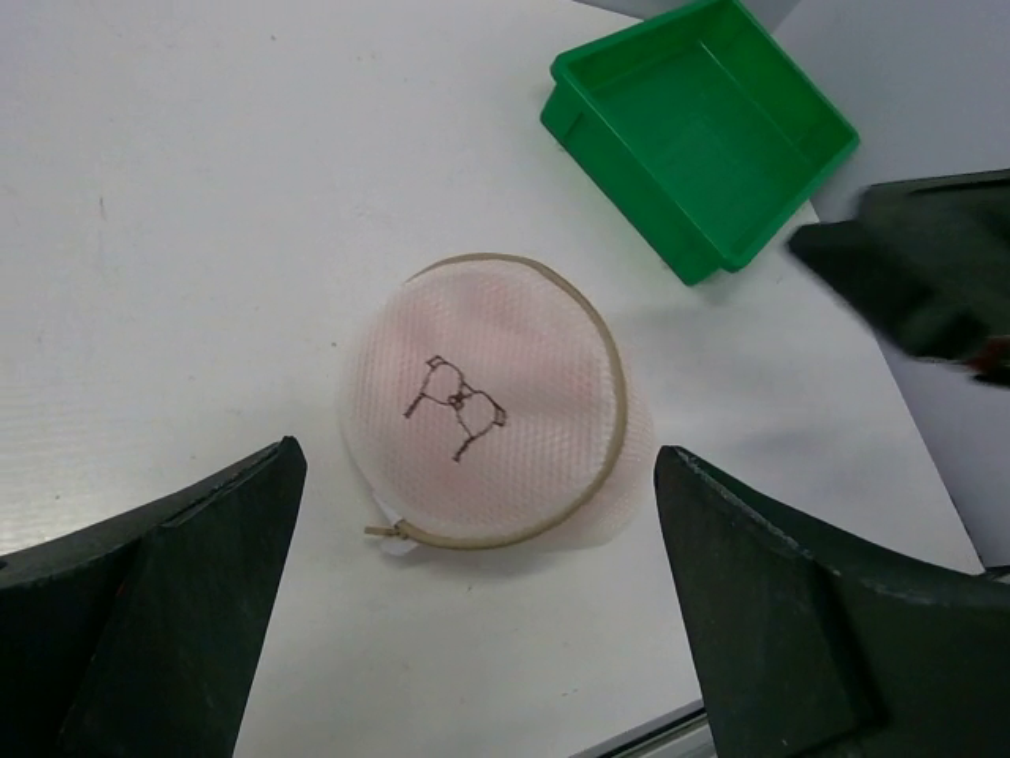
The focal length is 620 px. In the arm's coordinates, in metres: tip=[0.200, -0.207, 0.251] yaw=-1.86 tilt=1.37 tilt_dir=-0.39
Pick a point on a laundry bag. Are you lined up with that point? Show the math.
Laundry bag: pixel (482, 403)
Spot straight below the gripper: (297, 587)
Gap right in the image ≈ 0.061 m
Gap up in the image ≈ 0.082 m
Image right, in the arm's axes = (cos(yaw), sin(yaw)) = (cos(-1.86), sin(-1.86)) = (-0.285, -0.958)
Image up, in the arm's axes = (-sin(yaw), cos(yaw)) = (0.958, -0.285)
Move = gap right * image right + gap up * image up = 0.061 * (-0.285, -0.958) + 0.082 * (0.958, -0.285) = (0.061, -0.082) m
Goal = tip + move = (0.200, -0.207) + (0.061, -0.082) = (0.261, -0.289) m
Distance to move = sqrt(0.061^2 + (-0.082)^2) = 0.102 m
Lined up (within 0.02 m)? 0.102 >= 0.02, so no
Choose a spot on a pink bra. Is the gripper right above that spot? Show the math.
Pink bra: pixel (545, 356)
Spot straight below the gripper: (297, 587)
Gap right in the image ≈ 0.082 m
Gap up in the image ≈ 0.100 m
Image right, in the arm's axes = (cos(yaw), sin(yaw)) = (cos(-1.86), sin(-1.86)) = (-0.285, -0.958)
Image up, in the arm's axes = (-sin(yaw), cos(yaw)) = (0.958, -0.285)
Move = gap right * image right + gap up * image up = 0.082 * (-0.285, -0.958) + 0.100 * (0.958, -0.285) = (0.072, -0.107) m
Goal = tip + move = (0.200, -0.207) + (0.072, -0.107) = (0.272, -0.314) m
Distance to move = sqrt(0.072^2 + (-0.107)^2) = 0.129 m
Lined up (within 0.02 m)? 0.129 >= 0.02, so no
